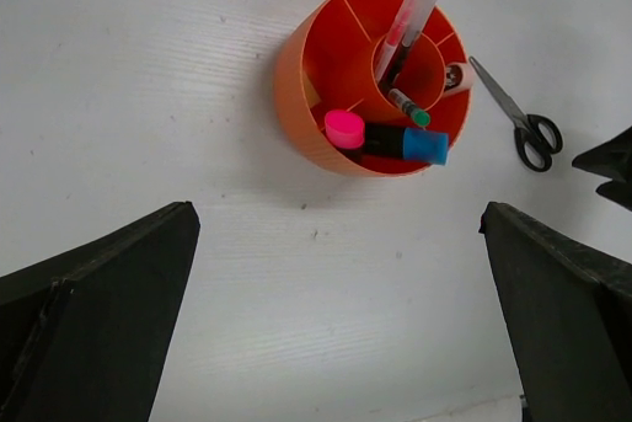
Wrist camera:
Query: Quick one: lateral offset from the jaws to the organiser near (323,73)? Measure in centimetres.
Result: Estimate: 2.2 centimetres left.
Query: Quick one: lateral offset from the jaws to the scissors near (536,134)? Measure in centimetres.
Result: Estimate: 20.9 centimetres right.
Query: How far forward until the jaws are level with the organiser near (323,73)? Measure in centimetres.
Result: Looks like 22.6 centimetres.
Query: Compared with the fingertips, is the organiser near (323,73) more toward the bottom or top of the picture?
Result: The organiser near (323,73) is nearer the top of the picture than the fingertips.
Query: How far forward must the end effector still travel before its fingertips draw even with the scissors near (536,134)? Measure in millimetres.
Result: Something like 283 millimetres.
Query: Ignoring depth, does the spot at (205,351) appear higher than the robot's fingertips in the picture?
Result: No.
